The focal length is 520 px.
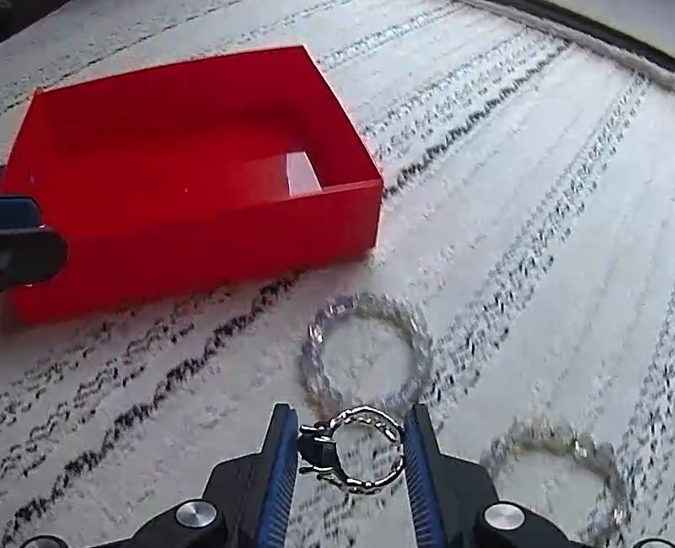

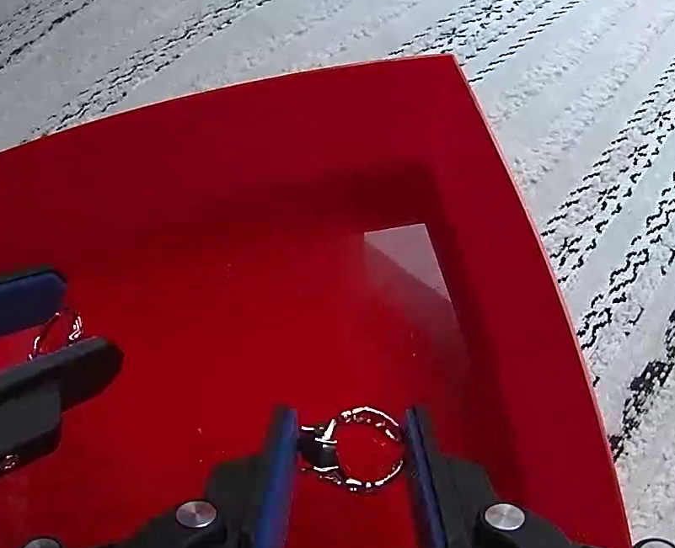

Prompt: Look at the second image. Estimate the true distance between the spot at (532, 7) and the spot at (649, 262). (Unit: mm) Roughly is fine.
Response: 157 mm

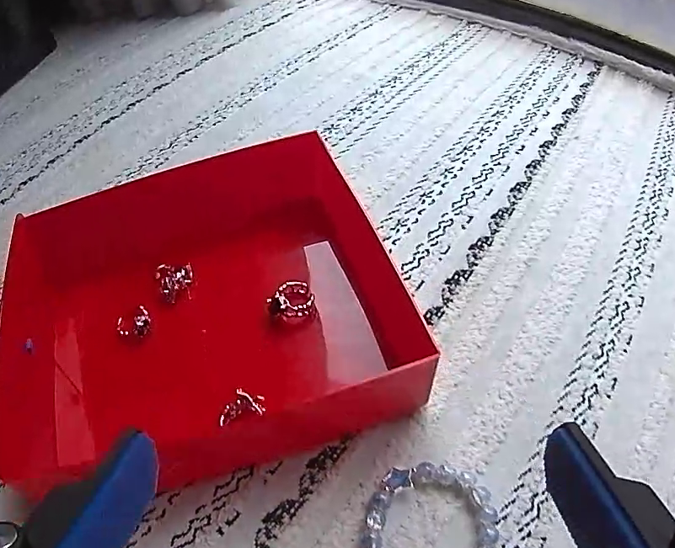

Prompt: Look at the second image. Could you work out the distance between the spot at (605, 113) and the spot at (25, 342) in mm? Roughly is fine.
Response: 260 mm

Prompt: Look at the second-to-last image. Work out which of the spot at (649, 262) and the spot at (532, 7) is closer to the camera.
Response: The spot at (649, 262)

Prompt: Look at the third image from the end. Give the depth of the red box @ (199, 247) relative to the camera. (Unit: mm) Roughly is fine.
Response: 244 mm

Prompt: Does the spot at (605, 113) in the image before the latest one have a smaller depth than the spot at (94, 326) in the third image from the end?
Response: Yes

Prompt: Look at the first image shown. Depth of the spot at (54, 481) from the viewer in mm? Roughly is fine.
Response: 193 mm

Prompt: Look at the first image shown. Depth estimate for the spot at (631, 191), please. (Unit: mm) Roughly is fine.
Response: 346 mm

